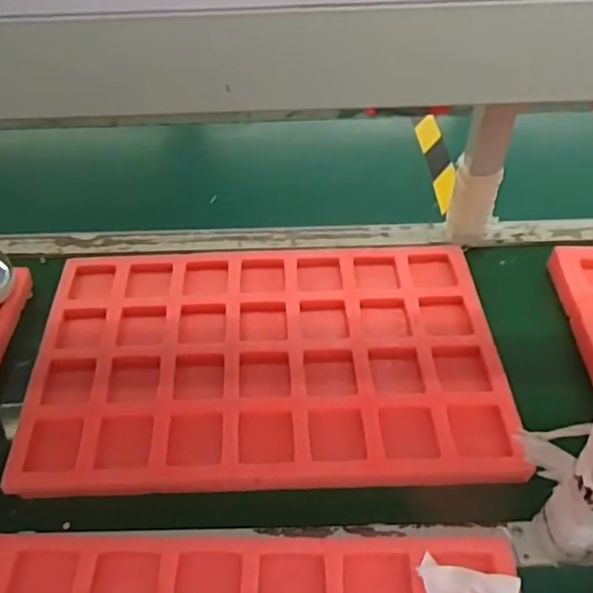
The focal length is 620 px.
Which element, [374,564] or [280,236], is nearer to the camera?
[374,564]

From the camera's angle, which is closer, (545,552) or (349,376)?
(545,552)

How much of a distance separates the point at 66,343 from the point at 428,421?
39.2 centimetres

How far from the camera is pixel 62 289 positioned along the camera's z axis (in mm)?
721

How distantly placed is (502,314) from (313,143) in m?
0.478

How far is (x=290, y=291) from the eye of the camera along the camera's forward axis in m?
0.731

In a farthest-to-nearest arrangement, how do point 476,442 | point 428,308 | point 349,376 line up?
point 428,308, point 349,376, point 476,442

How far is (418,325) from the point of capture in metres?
0.693

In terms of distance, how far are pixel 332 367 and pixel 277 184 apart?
1.623 ft

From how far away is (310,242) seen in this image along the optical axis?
83.5 cm

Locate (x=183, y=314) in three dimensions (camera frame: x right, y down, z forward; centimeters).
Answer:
(-12.9, 2.1, 69.9)

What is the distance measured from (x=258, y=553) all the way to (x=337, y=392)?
19.2 cm

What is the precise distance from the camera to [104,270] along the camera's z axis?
2.446 ft

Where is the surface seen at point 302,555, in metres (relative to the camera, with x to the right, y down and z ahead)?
(0.005, 0.213, 0.487)

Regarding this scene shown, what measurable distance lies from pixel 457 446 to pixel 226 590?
253 mm

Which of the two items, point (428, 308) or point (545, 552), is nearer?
point (545, 552)

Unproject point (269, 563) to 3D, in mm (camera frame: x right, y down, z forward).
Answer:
(-22, 218, 480)

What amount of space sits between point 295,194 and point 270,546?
2.241 feet

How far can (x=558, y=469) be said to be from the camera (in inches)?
19.79

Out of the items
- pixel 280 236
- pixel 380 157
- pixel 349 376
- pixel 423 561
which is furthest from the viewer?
pixel 380 157

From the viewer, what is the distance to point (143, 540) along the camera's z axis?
0.501 meters

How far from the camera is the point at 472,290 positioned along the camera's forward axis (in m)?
0.734

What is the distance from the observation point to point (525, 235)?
0.842 metres
